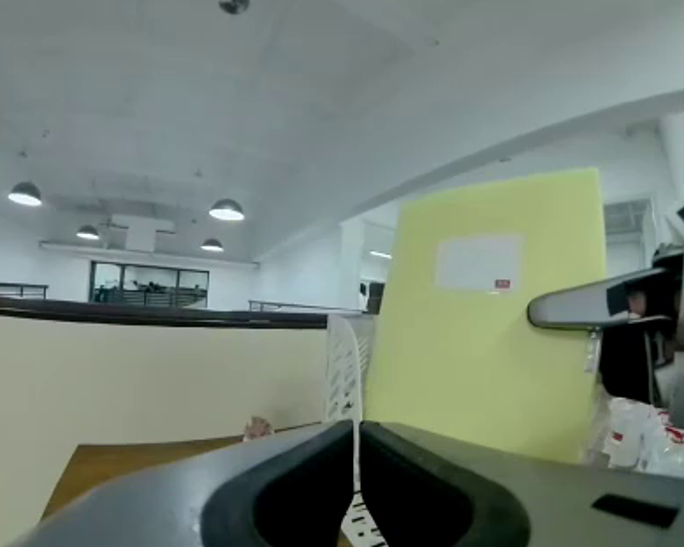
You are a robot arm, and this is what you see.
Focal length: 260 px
[INFO] camera range to the surface at (222, 247) (feet): 18
[INFO] the surface at (303, 157) distance to camera (feet): 13
[INFO] real distance the surface at (336, 447) to the surface at (310, 247) (feet): 14
[INFO] the surface at (310, 247) depth value (feet): 14
[INFO] estimated 3D distance, the surface at (303, 157) to the folder at (486, 313) (feet): 14
[INFO] the folder at (486, 313) compared to the surface at (500, 393), nearer: surface at (500, 393)
[INFO] the surface at (347, 134) camera depth (feet): 10
